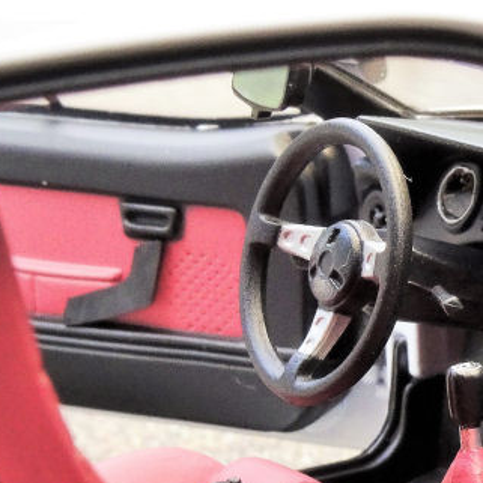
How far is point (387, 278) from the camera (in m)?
0.17
